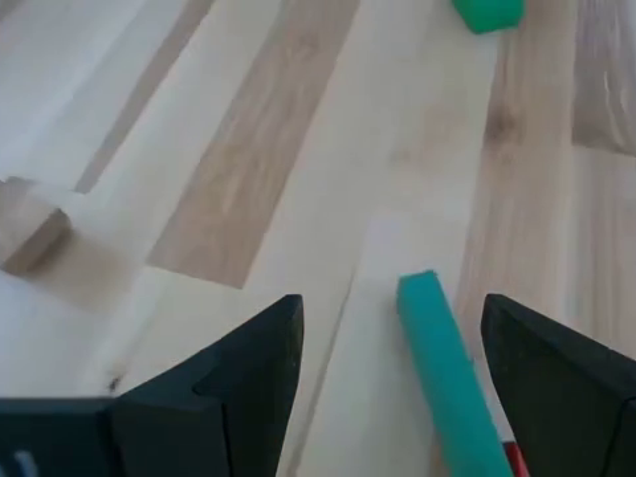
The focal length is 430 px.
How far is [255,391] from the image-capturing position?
0.070 m

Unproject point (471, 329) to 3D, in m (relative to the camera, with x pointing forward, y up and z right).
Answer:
(0.166, -0.037, 0.062)

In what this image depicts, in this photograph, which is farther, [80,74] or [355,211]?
[80,74]

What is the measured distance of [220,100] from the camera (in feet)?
0.774

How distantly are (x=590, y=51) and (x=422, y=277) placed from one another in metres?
0.190

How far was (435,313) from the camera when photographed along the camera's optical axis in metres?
0.147

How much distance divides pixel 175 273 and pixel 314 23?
17.4 centimetres

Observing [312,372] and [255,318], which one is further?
[312,372]

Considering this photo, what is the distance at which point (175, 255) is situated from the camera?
194 mm

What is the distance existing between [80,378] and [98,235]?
0.064 m

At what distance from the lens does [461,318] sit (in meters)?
0.168

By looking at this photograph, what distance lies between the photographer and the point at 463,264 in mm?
179

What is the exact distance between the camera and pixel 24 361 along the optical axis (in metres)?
0.177

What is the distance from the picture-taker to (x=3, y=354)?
7.07 inches

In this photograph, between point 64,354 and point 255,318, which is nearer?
point 255,318

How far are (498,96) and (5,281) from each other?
254mm

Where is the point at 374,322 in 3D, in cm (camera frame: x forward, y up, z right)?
(17.1, -3.4, 2.3)

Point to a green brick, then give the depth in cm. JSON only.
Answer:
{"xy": [432, 358], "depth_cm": 14.1}
